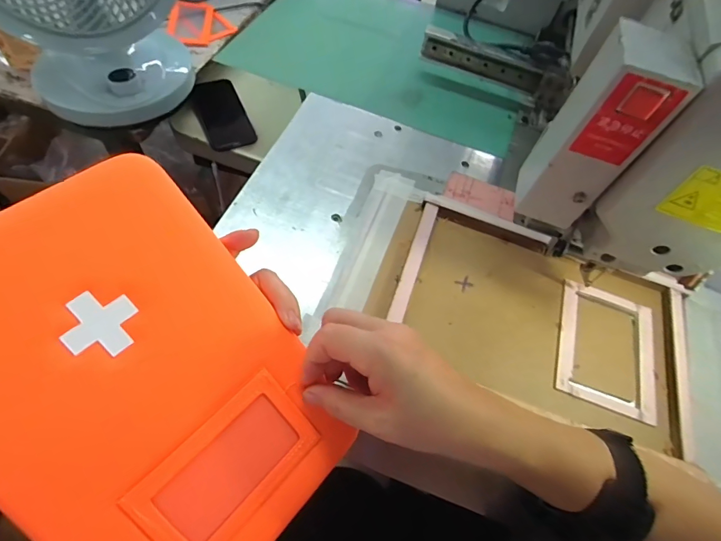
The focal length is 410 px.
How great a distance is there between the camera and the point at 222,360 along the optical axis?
0.864ft

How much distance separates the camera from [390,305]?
1.288ft

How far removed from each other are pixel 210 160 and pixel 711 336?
0.683m

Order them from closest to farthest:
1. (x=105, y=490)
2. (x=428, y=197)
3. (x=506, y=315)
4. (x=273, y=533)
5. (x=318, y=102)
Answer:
1. (x=105, y=490)
2. (x=273, y=533)
3. (x=506, y=315)
4. (x=428, y=197)
5. (x=318, y=102)

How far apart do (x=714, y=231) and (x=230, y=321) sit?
32.3cm

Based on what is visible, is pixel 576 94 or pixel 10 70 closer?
pixel 576 94

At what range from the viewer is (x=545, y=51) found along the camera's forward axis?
0.524 meters

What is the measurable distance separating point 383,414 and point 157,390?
0.451ft

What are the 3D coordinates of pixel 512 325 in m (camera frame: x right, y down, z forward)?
(0.150, 0.054, 0.404)

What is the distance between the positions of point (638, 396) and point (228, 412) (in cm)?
36.1

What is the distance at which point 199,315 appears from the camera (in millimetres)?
263

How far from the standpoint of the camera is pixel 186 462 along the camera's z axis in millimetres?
242

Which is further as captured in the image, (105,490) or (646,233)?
(646,233)

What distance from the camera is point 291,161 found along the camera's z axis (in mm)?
477

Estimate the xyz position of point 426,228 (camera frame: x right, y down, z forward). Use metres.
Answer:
(0.070, -0.046, 0.439)

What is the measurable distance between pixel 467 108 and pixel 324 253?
12.39 inches

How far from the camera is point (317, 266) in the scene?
0.406 meters

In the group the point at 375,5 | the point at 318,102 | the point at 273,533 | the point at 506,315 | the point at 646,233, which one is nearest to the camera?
the point at 273,533

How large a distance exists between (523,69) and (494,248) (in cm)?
27.4

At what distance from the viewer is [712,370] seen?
0.398 meters

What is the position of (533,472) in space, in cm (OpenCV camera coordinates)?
(10.9, 12.7, 25.7)

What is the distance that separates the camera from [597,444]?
0.280 metres

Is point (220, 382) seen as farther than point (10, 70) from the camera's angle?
No
